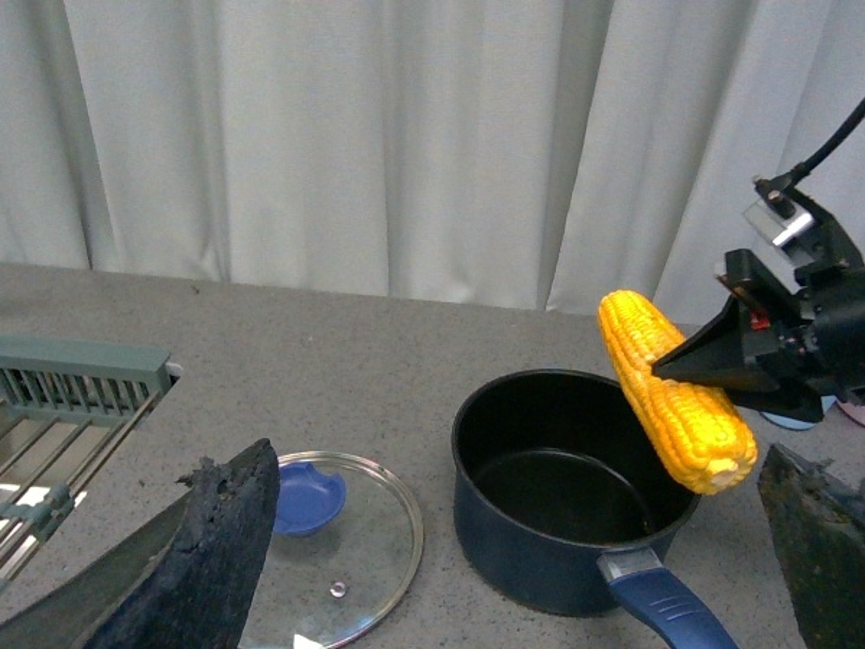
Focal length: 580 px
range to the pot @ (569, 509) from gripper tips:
36.6 cm.
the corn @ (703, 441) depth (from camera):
27.9 cm.
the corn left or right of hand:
Right.
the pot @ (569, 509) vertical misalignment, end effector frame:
Down: 25.9 cm.
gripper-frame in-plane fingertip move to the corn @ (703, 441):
Right: 10.8 cm, then down: 10.9 cm.
